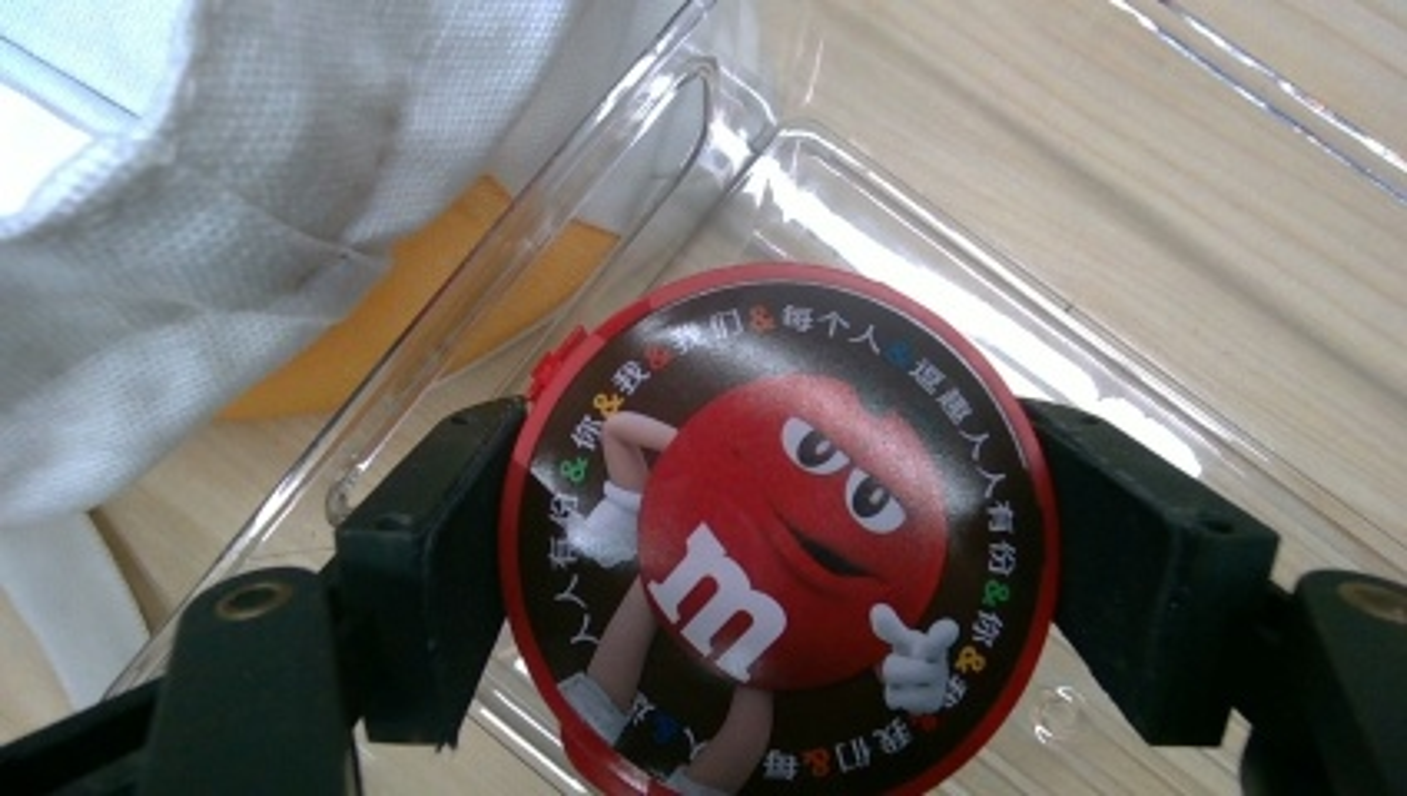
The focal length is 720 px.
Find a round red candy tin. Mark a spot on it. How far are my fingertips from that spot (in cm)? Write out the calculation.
Where the fingertips would meet: pixel (759, 439), depth ≈ 11.2 cm
Round red candy tin: pixel (778, 509), depth ≈ 7.0 cm
Forward = object depth − fingertip depth = 7.0 − 11.2 = -4.2 cm
Right of the fingertips ≈ -0.1 cm
Down from the fingertips ≈ 0.4 cm
Straight-line distance = √(forward² + right² + down²) = √((-4.2)² + (-0.1)² + 0.4²) = 4.2 cm
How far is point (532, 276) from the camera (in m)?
0.142
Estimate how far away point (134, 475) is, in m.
0.093
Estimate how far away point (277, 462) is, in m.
0.163
